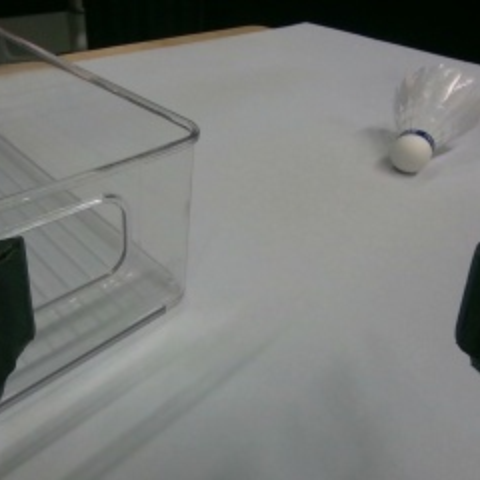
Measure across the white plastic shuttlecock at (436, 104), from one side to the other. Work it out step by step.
True size ≈ 6.7 cm
Edge pixels: (398, 135), (469, 78)
Size in the image = √((469 − 398)² + (135 − 78)²) = 91 px
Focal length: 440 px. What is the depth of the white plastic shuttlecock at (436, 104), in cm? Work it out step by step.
Distance from the camera = focal length × true size ÷ size in the image = 440 × 6.7 ÷ 91 = 32.4 cm
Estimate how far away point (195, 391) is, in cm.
15.8
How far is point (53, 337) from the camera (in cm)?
16.2
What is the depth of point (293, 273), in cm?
21.3
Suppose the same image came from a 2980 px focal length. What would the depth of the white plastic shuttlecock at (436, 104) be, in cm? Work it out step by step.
Distance from the camera = focal length × true size ÷ size in the image = 2980 × 6.7 ÷ 91 = 219.4 cm
